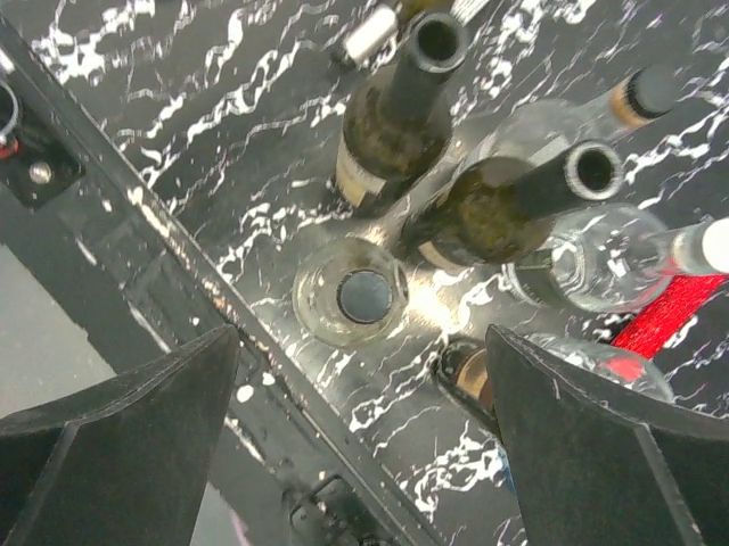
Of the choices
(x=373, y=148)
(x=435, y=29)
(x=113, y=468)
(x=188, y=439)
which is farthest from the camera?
(x=373, y=148)

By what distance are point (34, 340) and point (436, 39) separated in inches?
18.70

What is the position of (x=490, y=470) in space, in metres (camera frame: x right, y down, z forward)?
(0.138, 0.213, 0.490)

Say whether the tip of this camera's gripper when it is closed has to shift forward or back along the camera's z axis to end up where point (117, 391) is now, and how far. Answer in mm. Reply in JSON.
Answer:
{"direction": "back", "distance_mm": 60}

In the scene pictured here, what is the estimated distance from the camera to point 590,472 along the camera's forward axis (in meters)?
0.083

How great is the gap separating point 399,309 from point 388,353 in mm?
162

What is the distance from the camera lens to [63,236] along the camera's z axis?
0.452 meters

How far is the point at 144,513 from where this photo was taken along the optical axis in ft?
0.289

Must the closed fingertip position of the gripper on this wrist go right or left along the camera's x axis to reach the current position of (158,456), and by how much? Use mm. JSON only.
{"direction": "left", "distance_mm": 42}

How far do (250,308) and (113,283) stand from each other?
0.141m

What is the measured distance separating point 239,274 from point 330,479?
239 mm

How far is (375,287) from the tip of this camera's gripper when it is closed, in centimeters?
7.8

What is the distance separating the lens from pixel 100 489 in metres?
0.074

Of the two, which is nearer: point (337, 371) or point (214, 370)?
point (214, 370)

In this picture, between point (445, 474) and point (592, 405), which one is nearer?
point (592, 405)

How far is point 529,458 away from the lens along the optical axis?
11.2cm

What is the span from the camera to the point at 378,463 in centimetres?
48.0

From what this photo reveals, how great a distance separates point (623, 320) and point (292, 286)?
1.236 feet

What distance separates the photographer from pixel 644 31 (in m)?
0.518

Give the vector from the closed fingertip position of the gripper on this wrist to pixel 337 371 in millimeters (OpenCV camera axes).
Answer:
(-28, 80, 327)

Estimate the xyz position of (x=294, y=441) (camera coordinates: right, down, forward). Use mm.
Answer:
(-75, 175, 473)

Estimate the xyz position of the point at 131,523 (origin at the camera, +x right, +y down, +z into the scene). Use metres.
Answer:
(-0.044, 0.047, 0.083)

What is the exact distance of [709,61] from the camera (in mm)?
525

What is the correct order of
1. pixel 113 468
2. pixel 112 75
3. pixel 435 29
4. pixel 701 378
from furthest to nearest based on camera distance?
1. pixel 701 378
2. pixel 112 75
3. pixel 435 29
4. pixel 113 468

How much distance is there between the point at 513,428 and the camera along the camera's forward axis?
12.4cm

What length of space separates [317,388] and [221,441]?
0.369 ft

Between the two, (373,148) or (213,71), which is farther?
(213,71)
